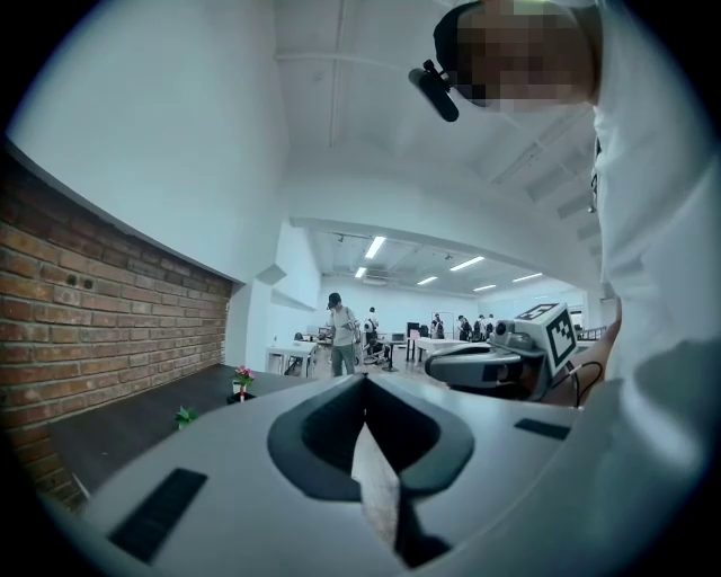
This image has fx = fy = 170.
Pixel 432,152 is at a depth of 1.838 m.
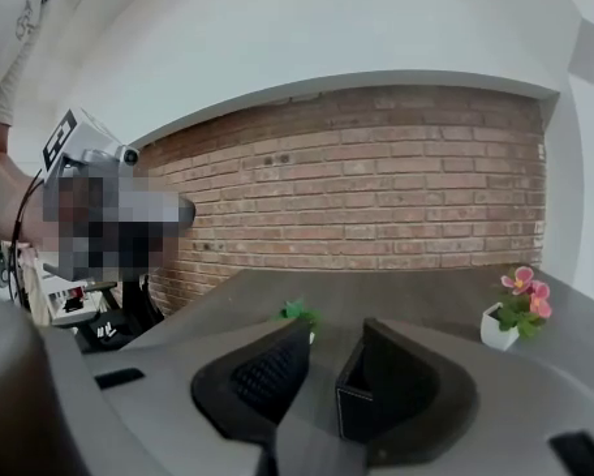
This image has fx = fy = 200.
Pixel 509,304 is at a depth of 0.205 m.
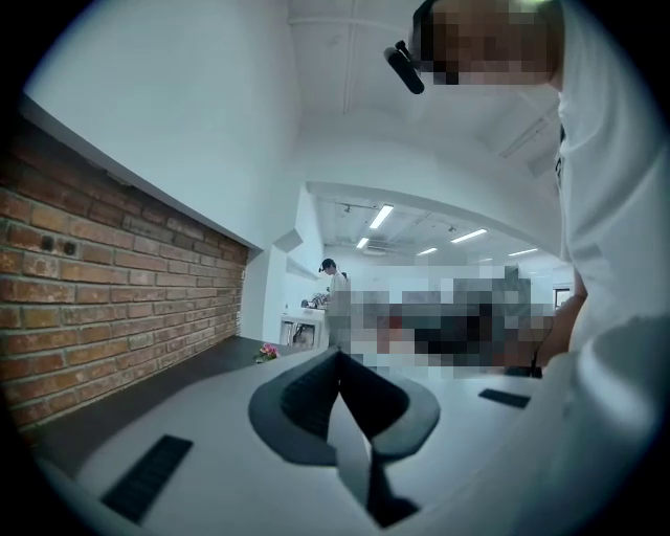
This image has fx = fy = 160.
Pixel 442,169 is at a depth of 1.432 m.
